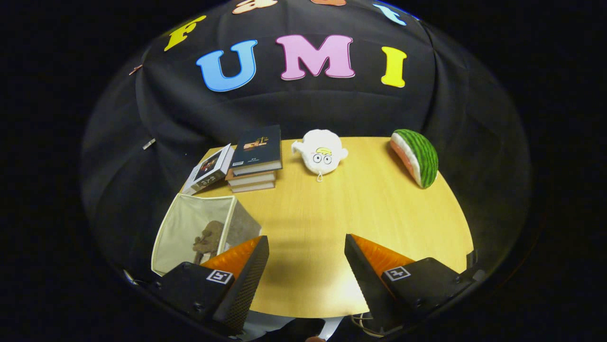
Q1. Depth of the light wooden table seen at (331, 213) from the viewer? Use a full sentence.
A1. From the viewpoint of this photo, the light wooden table seen at (331, 213) is 43.2 cm away.

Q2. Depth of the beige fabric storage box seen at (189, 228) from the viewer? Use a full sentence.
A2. From the viewpoint of this photo, the beige fabric storage box seen at (189, 228) is 31.3 cm away.

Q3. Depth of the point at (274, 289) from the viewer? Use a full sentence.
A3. From the viewpoint of this photo, the point at (274, 289) is 27.5 cm away.

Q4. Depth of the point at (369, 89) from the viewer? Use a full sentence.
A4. From the viewpoint of this photo, the point at (369, 89) is 62.6 cm away.

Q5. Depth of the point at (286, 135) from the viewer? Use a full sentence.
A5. From the viewpoint of this photo, the point at (286, 135) is 80.4 cm away.

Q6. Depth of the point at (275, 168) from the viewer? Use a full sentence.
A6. From the viewpoint of this photo, the point at (275, 168) is 47.3 cm away.

